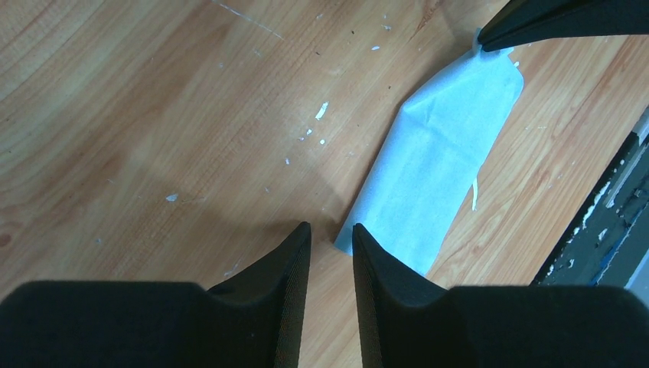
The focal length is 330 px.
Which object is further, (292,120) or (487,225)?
(487,225)

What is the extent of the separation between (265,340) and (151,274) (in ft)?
0.31

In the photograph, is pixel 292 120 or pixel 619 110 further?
pixel 619 110

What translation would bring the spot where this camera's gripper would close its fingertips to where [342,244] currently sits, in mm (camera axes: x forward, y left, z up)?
(11, -7, -9)

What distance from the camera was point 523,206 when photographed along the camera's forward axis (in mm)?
222

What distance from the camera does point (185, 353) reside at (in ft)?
0.11

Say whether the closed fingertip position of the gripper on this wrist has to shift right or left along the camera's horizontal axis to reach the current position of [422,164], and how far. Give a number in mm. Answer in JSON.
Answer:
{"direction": "right", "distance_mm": 49}

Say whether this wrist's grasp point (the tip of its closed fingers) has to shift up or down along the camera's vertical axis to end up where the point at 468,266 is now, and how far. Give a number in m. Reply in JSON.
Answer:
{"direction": "down", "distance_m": 0.032}

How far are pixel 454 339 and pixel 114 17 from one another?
13.0cm

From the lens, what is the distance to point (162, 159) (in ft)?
0.40

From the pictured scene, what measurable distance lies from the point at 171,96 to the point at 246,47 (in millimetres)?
33

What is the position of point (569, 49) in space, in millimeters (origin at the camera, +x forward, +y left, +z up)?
(208, -152, 88)

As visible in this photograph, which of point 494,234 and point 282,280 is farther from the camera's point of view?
point 494,234

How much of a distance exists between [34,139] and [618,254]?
0.40 m

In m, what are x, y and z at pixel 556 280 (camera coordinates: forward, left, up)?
(0.263, -0.182, -0.075)

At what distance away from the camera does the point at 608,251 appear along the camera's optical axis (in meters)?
0.29

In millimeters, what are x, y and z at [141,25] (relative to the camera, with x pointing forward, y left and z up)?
(109, 63, 54)

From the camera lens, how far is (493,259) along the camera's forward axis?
0.22 m

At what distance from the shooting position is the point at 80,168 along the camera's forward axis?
0.11m

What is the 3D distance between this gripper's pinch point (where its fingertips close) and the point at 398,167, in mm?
48

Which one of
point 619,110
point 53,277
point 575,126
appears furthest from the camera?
point 619,110

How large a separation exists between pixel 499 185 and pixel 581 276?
15.0 centimetres

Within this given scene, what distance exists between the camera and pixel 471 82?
0.575ft

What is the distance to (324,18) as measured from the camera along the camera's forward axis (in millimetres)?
136

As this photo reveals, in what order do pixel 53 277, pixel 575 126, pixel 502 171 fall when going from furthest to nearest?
pixel 575 126 > pixel 502 171 > pixel 53 277

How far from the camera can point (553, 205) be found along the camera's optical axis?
23.7 centimetres

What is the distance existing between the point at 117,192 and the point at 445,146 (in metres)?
0.15
